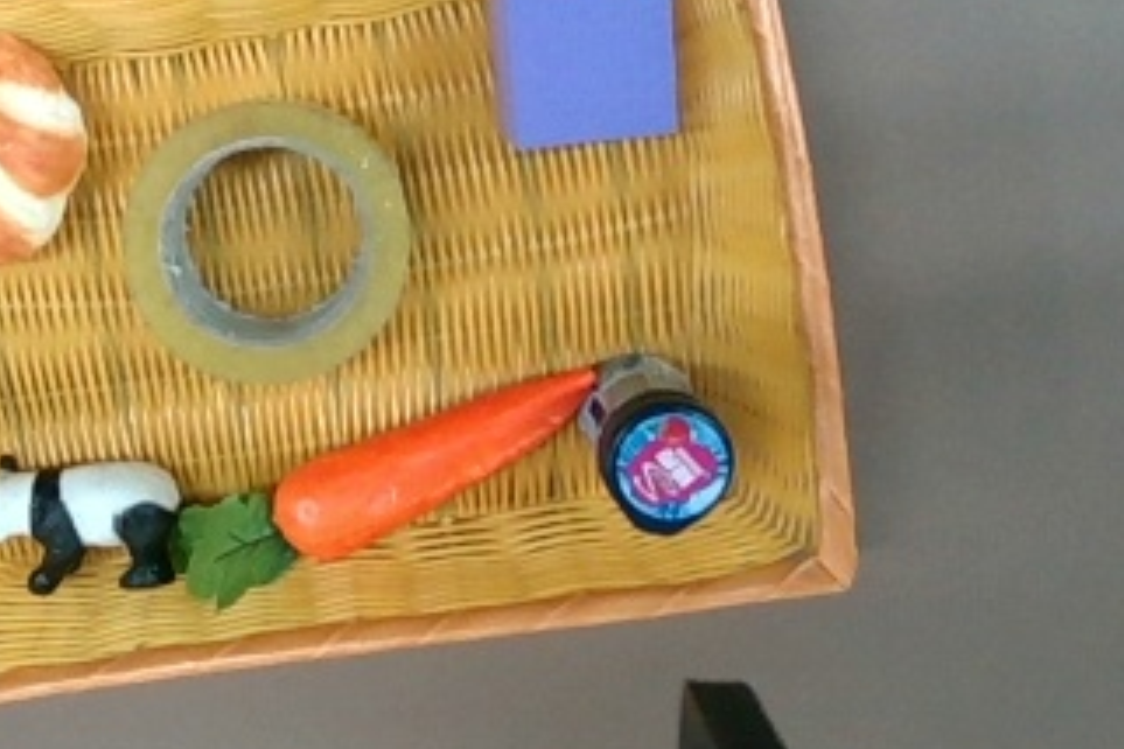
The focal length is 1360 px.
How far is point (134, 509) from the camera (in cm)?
55.2
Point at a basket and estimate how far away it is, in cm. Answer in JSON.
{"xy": [677, 250], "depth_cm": 56.1}
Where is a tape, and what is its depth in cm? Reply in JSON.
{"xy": [218, 337], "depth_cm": 52.7}
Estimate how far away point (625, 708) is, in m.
0.597
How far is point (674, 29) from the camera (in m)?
0.493
